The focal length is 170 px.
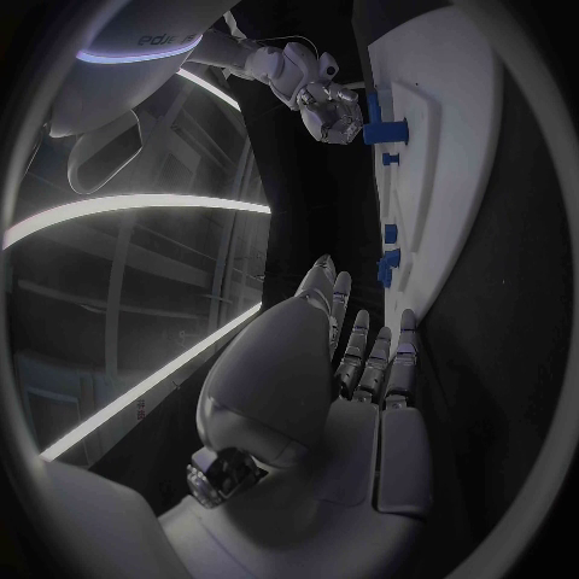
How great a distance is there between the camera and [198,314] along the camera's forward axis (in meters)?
2.332

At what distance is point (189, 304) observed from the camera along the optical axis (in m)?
2.203

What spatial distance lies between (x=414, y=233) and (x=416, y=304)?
0.050 metres

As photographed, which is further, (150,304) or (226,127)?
(226,127)

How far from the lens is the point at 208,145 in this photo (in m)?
2.228

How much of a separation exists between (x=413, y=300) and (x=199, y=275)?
8.527 feet

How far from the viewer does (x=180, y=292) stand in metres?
2.043

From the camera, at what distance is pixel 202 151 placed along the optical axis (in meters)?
2.169

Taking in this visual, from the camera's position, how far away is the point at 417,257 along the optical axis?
117mm

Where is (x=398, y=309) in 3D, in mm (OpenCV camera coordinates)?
(142, 22, 187)

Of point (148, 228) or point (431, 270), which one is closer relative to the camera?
point (431, 270)

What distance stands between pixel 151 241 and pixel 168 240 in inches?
9.86

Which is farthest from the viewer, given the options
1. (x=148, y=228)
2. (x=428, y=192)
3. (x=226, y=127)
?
(x=226, y=127)

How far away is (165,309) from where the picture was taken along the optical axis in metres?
1.849

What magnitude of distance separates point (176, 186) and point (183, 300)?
4.659 feet

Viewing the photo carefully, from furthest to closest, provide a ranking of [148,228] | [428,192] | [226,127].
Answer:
[226,127] > [148,228] > [428,192]

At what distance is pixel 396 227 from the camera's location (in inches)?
6.78

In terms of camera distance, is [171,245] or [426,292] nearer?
[426,292]

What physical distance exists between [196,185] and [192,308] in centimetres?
162.1

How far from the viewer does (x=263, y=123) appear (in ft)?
3.760

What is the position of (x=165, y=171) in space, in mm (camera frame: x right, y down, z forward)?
(-1838, -1379, 1732)

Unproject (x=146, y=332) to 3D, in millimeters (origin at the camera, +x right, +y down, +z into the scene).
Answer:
(-1928, 464, 1634)

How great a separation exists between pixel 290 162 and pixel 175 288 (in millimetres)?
1982
